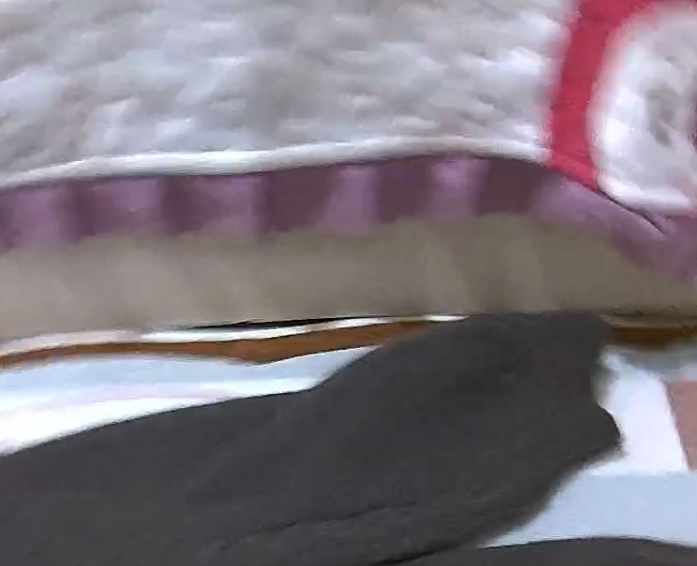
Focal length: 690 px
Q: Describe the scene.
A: A blurry close-up shows a pale, textured fabric with a red band at the right and a purple striped edge above a beige strip. Below it, a dark grey piece of cloth lies across a surface patterned in white, pale blue and brown.
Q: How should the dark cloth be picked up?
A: Pinch a loose fold and lift gently.
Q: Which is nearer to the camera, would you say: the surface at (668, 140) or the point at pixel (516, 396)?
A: surface at (668, 140)
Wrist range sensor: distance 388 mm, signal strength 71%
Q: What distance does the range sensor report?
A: 388 mm
